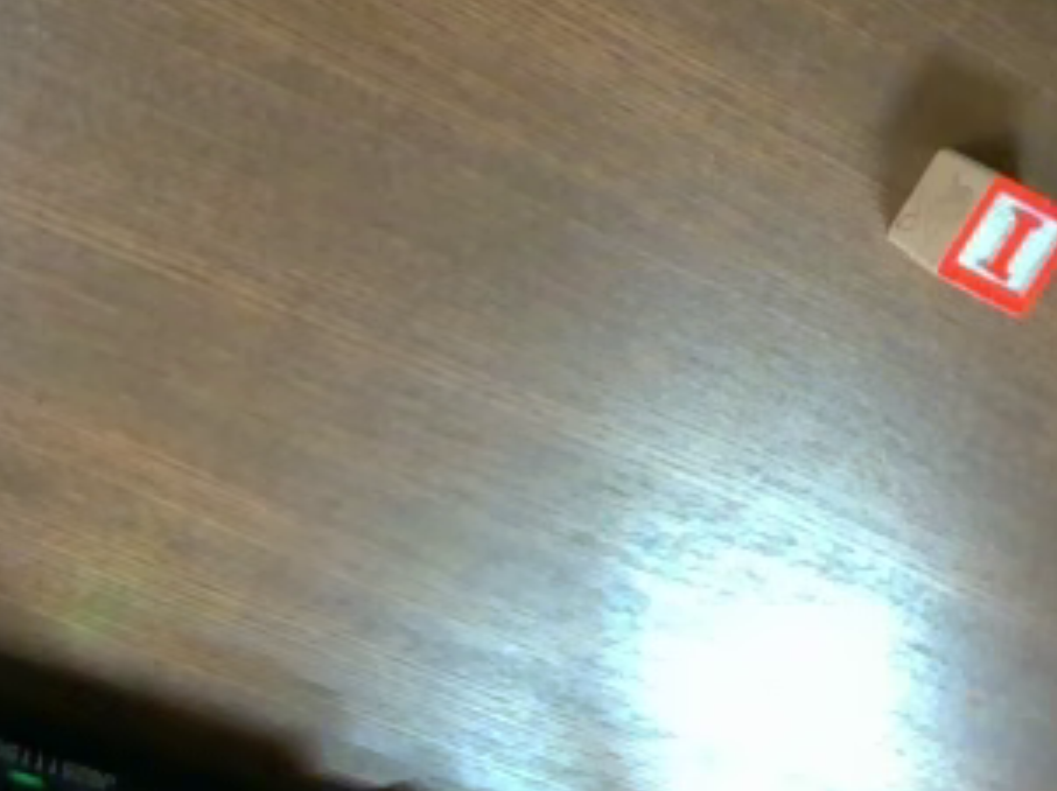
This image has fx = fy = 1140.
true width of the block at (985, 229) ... 4.1 cm
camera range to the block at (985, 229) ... 29.3 cm
